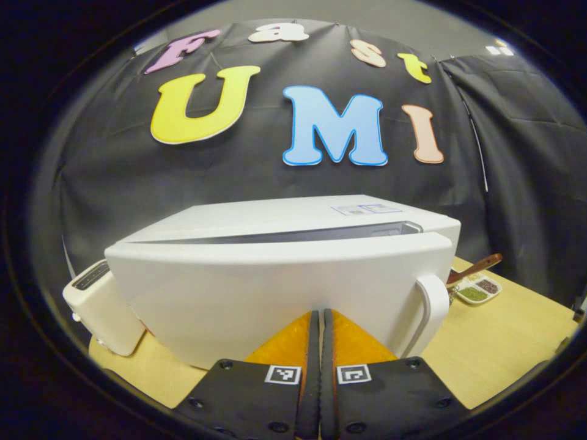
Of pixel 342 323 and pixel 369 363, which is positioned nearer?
pixel 369 363

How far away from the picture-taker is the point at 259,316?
0.139 meters

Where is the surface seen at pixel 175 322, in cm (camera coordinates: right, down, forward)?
(-12.3, 11.2, 14.2)

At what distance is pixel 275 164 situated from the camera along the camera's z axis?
0.543m

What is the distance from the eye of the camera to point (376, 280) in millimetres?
133

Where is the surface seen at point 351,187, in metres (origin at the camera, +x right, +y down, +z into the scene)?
(0.183, -0.117, 0.594)

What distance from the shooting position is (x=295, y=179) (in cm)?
56.1

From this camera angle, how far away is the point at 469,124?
2.148 feet

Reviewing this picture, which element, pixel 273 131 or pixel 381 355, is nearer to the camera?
pixel 381 355

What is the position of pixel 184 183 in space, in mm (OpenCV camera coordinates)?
(-314, -118, 488)

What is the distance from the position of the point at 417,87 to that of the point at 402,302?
1076 millimetres

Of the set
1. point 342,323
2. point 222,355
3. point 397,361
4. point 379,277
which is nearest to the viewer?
point 397,361

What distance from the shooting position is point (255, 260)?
12.8 cm

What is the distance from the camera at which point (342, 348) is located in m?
0.083

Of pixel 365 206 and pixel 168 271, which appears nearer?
pixel 168 271

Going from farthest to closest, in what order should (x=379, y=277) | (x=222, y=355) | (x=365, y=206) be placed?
(x=365, y=206), (x=222, y=355), (x=379, y=277)

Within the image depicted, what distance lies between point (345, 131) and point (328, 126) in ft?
0.198

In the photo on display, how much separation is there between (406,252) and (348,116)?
2.008 feet

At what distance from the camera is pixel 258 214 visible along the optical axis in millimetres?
257

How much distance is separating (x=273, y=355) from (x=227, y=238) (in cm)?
13.0

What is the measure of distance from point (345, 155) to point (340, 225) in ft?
1.527

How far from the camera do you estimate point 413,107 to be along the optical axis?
0.600m

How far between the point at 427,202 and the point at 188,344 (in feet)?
2.785
